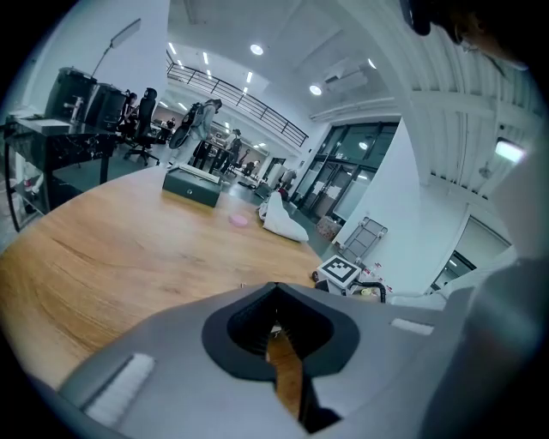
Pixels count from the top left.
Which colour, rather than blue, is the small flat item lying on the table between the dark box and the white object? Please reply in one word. Pink
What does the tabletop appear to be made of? Wood or wood-effect laminate
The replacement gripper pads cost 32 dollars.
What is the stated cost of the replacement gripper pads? The replacement gripper pads cost 32 dollars.
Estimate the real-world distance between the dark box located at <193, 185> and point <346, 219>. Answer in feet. around 15.4 feet
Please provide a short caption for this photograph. Gripper's view of an indoor workspace
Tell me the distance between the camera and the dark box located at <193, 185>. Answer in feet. around 1.6 feet
